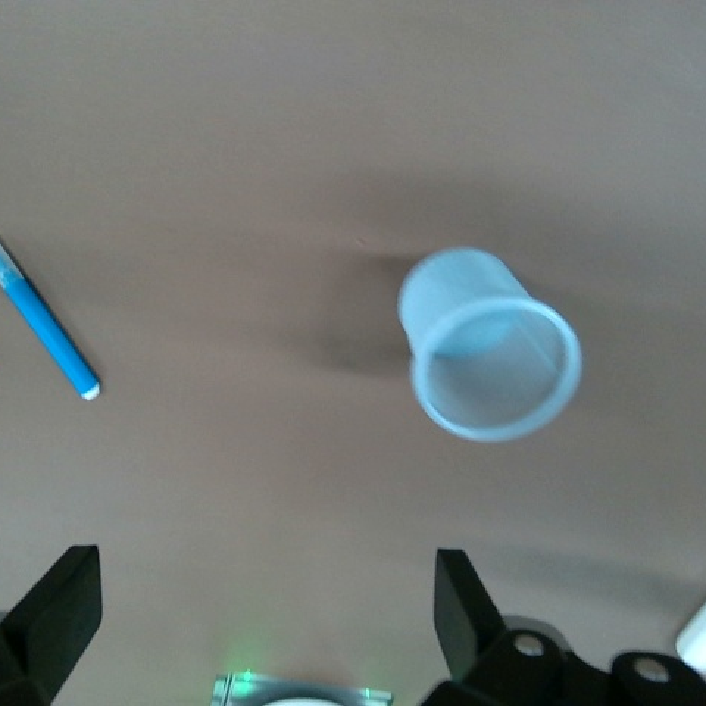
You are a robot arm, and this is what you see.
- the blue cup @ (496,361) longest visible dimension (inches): 5.0
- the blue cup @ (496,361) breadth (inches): 3.3
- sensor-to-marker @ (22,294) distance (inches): 15.3
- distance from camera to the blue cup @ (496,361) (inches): 15.4
